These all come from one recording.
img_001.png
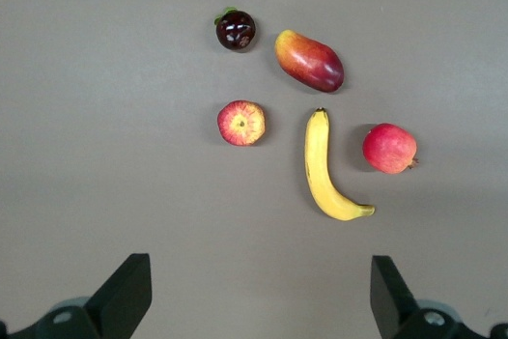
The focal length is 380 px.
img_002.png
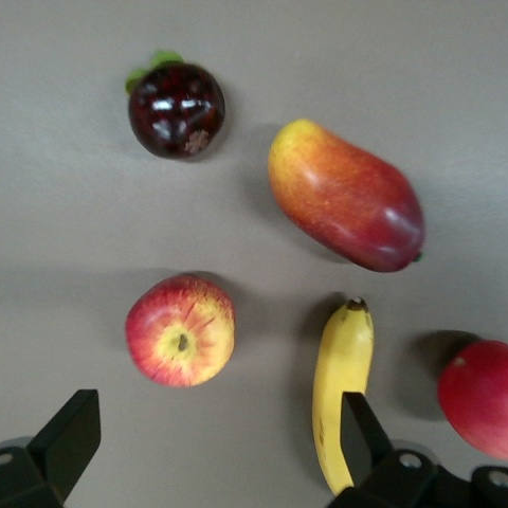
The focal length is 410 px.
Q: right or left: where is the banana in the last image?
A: right
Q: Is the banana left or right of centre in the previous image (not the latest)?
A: right
